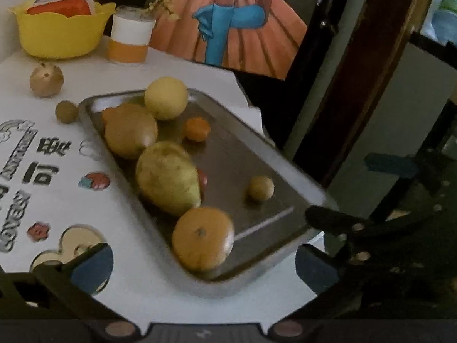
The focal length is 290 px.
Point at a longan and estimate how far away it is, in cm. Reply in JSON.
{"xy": [260, 189], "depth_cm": 28.3}
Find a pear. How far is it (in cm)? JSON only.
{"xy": [168, 177], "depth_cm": 22.9}
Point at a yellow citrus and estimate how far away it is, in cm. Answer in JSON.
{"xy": [166, 98], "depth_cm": 34.3}
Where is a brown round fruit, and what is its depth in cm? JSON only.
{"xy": [46, 80], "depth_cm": 32.9}
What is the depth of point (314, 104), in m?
1.092
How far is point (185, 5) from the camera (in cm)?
78.1
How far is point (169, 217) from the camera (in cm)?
24.4
